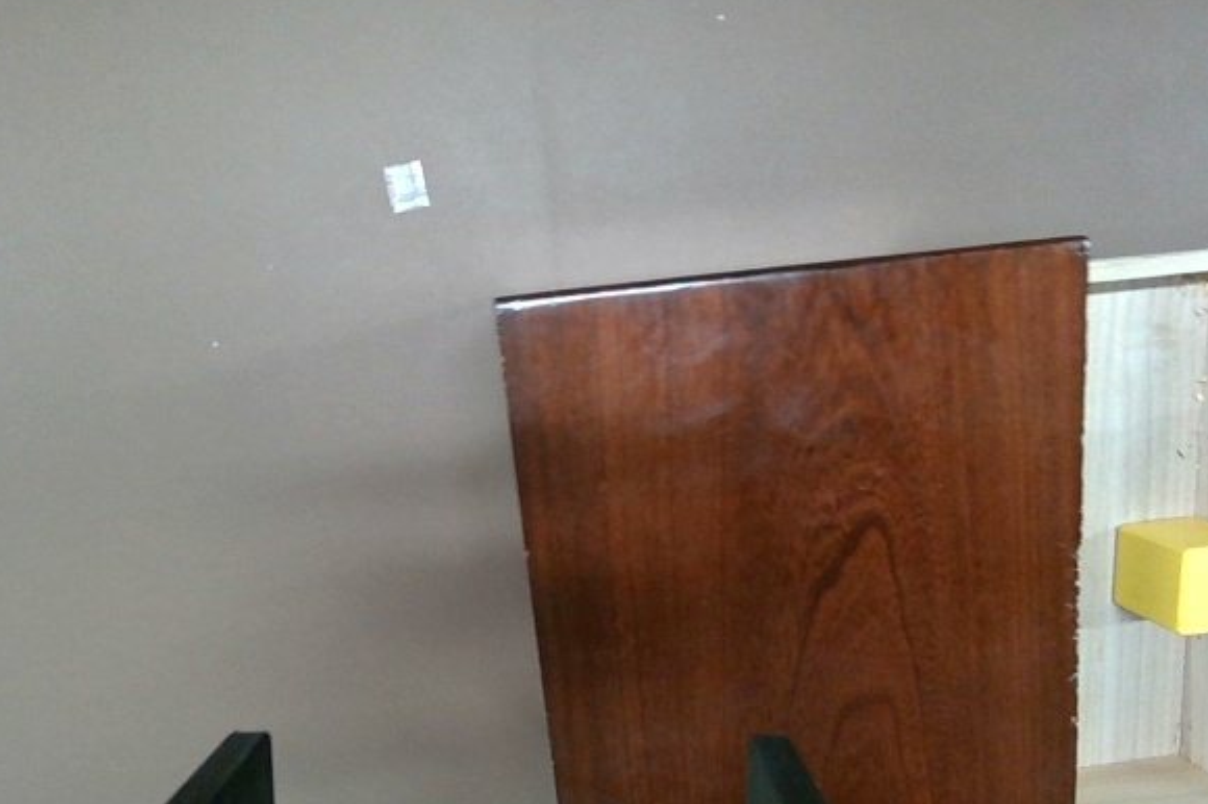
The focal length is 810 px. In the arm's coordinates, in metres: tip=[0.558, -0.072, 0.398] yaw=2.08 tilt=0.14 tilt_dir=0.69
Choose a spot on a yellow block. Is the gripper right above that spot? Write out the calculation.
Yellow block: at (1169, 559)
Going straight down, the gripper lands at: (527, 492)
Offset right in the image ≈ 0.349 m
Offset up in the image ≈ -0.066 m
Image right, in the arm's axes = (cos(yaw), sin(yaw)) = (cos(2.08), sin(2.08)) = (-0.487, 0.873)
Image up, in the arm's axes = (-sin(yaw), cos(yaw)) = (-0.873, -0.487)
Move = offset right · image right + offset up · image up = 0.349 · (-0.487, 0.873) + (-0.066) · (-0.873, -0.487) = (-0.112, 0.337) m
New position = tip + move = (0.558, -0.072) + (-0.112, 0.337) = (0.446, 0.265) m
Distance to move = √((-0.112)² + 0.337²) = 0.355 m
Lined up (within 0.02 m)? 0.355 ≥ 0.02, so no
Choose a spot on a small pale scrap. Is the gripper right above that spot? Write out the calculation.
Small pale scrap: at (405, 180)
Going straight down, the gripper lands at: (527, 492)
Offset right in the image ≈ -0.080 m
Offset up in the image ≈ 0.154 m
Image right, in the arm's axes = (cos(yaw), sin(yaw)) = (cos(2.08), sin(2.08)) = (-0.487, 0.873)
Image up, in the arm's axes = (-sin(yaw), cos(yaw)) = (-0.873, -0.487)
Move = offset right · image right + offset up · image up = -0.080 · (-0.487, 0.873) + 0.154 · (-0.873, -0.487) = (-0.095, -0.145) m
New position = tip + move = (0.558, -0.072) + (-0.095, -0.145) = (0.463, -0.217) m
Distance to move = √((-0.095)² + (-0.145)²) = 0.173 m
Lined up (within 0.02 m)? 0.173 ≥ 0.02, so no
